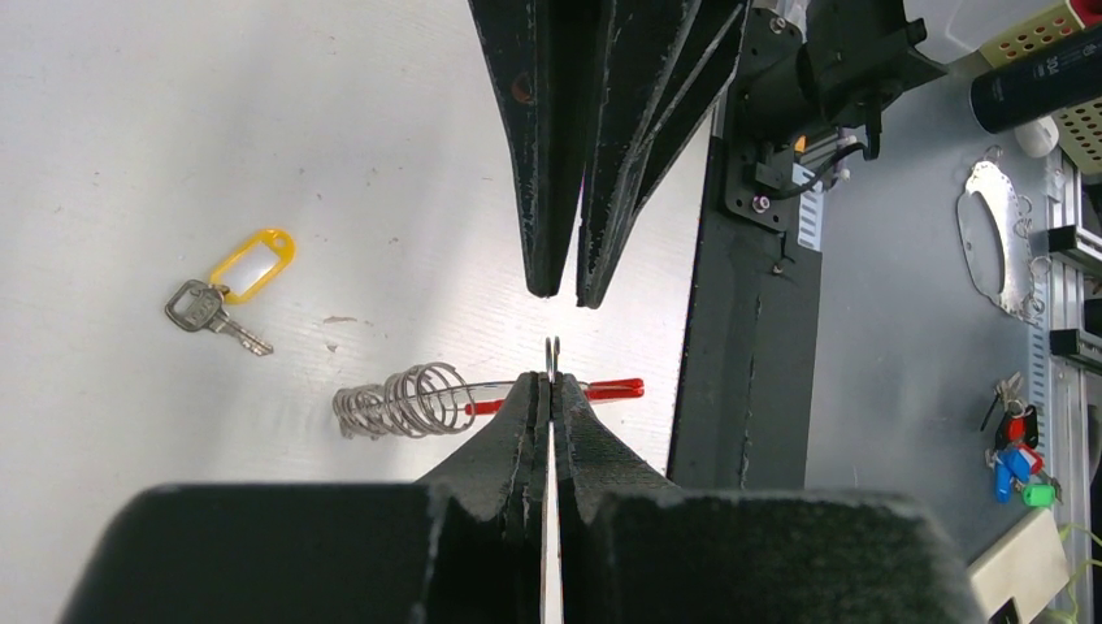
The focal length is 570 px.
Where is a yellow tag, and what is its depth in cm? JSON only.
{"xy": [261, 256], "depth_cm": 30.2}
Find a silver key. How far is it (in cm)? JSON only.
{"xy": [200, 315], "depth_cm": 28.6}
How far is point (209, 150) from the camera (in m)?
0.30
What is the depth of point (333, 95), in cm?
32.8
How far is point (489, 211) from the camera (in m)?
0.36
